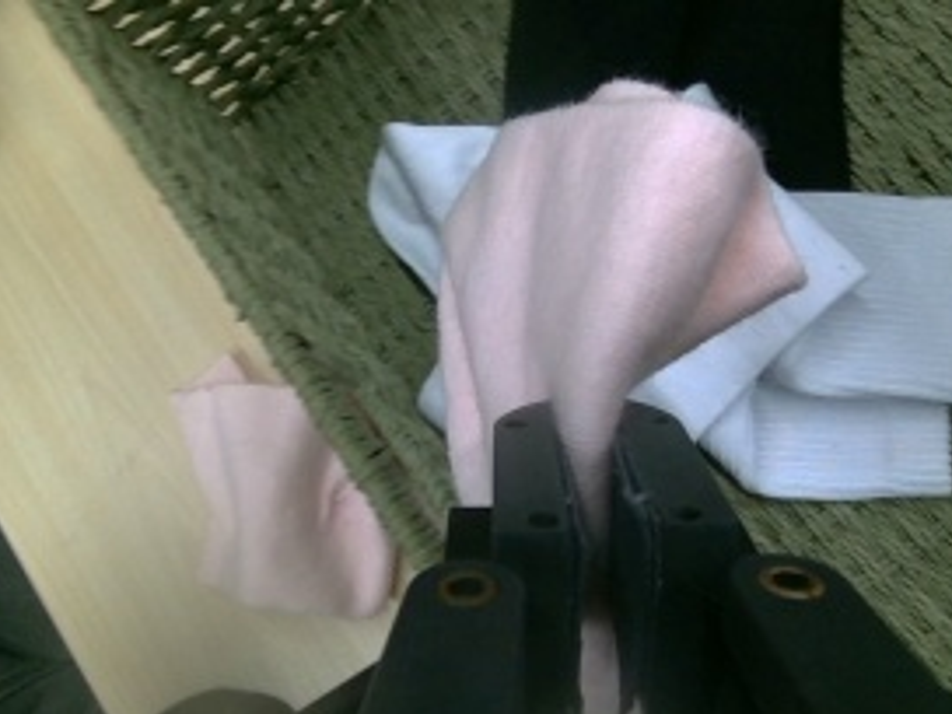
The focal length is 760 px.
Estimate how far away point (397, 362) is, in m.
0.29
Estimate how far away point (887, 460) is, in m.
0.25
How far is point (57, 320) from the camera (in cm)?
33.3
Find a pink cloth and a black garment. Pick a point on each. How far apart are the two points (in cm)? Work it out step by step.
Pink cloth: at (299, 558), depth ≈ 27.7 cm
Black garment: at (754, 47), depth ≈ 27.0 cm
Gap across the image ≈ 24.6 cm
Depth gap = 27.7 - 27.0 = 0.7 cm
Total distance = sqrt(gap across the image^2 + depth gap^2) = sqrt(24.6^2 + 0.7^2) = 24.6 cm
